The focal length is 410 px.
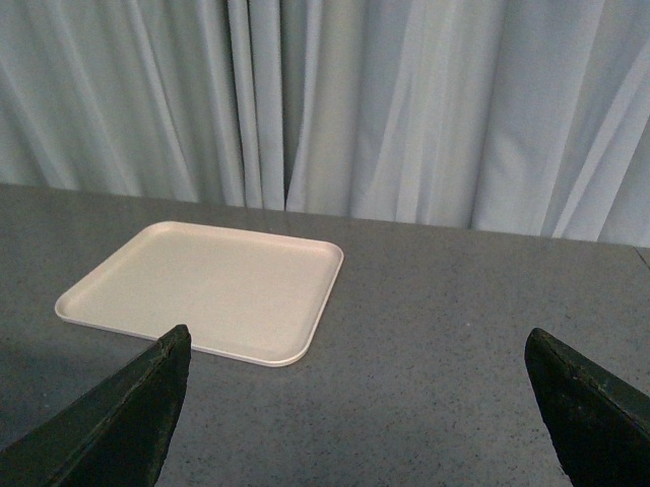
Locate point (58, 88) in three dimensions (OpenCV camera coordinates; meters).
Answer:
(-0.448, -0.268, 0.672)

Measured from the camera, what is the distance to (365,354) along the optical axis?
0.407 m

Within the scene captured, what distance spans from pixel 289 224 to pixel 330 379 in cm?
31.4

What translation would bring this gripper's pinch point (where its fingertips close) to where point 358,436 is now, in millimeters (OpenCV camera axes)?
(19, 133, 231)

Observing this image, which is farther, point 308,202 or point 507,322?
point 308,202

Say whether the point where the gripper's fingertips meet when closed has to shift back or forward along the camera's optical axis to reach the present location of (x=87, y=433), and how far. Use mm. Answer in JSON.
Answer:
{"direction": "back", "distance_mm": 36}

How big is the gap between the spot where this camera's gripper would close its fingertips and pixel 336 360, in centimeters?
31.3

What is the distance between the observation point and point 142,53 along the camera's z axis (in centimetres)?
57.3

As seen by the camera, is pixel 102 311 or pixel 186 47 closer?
pixel 102 311

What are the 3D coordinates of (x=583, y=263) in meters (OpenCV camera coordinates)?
(0.349, 0.020, 0.543)

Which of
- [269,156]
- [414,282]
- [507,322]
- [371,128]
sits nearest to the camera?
[507,322]

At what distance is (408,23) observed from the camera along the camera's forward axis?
0.458 meters

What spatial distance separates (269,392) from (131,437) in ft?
1.017

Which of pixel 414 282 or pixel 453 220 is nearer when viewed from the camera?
pixel 414 282

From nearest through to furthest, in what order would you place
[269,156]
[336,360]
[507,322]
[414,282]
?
[336,360], [507,322], [414,282], [269,156]

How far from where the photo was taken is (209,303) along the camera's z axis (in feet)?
1.556

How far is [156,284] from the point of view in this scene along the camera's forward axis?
0.509m

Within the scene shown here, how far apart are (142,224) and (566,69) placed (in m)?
0.618

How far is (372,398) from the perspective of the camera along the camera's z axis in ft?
1.190

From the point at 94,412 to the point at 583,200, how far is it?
0.614 m

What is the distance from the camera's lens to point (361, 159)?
1.934ft

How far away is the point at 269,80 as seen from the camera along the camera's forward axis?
557 mm

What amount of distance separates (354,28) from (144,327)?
1.433ft

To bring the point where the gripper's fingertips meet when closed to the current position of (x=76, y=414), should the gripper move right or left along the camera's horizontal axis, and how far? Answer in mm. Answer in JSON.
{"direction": "left", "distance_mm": 50}

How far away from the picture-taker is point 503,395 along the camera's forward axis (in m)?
0.364

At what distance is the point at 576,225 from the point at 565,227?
0.014 m

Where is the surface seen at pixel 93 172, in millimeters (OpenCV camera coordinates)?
(-432, -141, 750)
